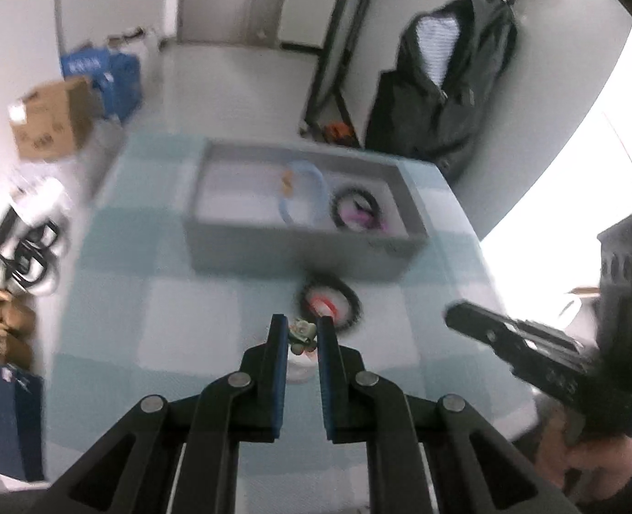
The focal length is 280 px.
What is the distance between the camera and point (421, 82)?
1.151 feet

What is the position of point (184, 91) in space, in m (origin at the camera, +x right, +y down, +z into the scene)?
(-0.661, -0.851, 1.152)

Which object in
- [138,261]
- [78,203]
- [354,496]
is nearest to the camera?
[354,496]

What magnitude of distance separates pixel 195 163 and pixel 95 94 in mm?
1005

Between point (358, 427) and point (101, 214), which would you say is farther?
point (101, 214)

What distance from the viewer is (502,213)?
0.398 metres

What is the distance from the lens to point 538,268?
1.170 ft

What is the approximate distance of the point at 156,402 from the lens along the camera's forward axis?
0.062 meters

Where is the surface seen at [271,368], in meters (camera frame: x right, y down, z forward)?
(-0.014, 0.035, 0.083)

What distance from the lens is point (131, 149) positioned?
0.267 m

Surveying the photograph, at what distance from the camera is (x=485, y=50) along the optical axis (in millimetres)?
296

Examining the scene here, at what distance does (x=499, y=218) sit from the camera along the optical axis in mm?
405

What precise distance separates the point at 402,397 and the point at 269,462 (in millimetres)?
130

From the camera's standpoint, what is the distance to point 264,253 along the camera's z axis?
0.646ft

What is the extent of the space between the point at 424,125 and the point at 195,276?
43.5 centimetres

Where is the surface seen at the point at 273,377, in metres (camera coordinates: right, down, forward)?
(-0.012, 0.036, 0.079)

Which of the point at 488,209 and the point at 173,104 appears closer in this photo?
the point at 488,209

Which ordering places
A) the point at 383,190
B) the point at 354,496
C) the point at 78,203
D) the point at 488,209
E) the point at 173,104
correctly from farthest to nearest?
the point at 173,104 > the point at 78,203 > the point at 488,209 > the point at 383,190 > the point at 354,496

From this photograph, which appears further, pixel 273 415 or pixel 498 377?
pixel 498 377

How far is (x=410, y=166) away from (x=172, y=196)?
31.6 cm

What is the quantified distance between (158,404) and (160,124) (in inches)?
48.23

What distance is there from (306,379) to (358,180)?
188 millimetres

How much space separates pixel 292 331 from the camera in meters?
0.118
